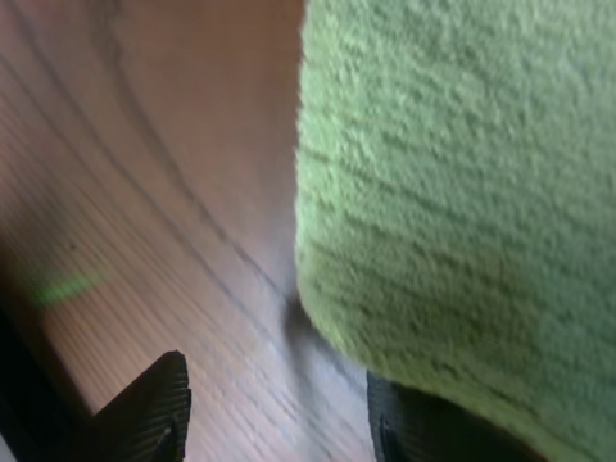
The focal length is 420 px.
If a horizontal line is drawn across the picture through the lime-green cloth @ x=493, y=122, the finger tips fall below it.
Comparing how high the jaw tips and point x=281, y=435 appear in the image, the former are higher.
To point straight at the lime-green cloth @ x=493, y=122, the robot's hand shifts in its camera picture up.
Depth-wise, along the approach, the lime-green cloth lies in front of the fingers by 0.6 cm.
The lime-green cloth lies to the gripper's right.
